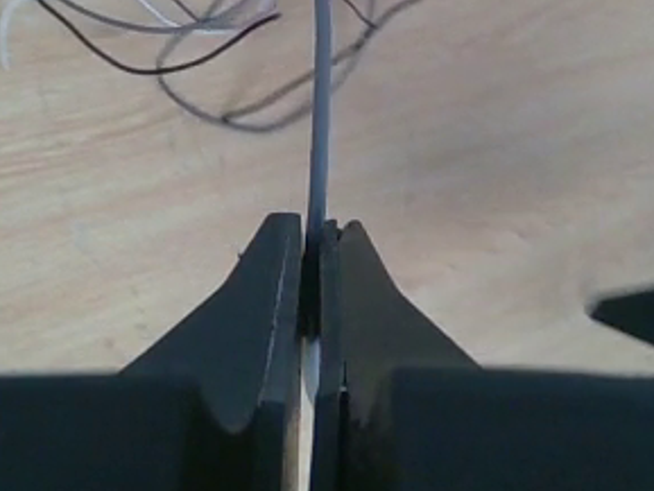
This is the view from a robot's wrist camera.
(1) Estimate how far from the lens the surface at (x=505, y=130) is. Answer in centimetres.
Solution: Around 55.7 centimetres
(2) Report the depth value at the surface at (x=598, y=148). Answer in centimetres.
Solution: Around 59.2 centimetres
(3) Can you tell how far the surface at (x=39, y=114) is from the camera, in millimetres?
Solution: Around 424 millimetres
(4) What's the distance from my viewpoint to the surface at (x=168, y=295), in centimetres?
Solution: Around 44.7 centimetres
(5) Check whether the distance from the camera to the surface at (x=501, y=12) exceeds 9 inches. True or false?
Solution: True
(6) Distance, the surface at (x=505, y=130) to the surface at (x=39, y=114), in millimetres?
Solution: Around 285 millimetres
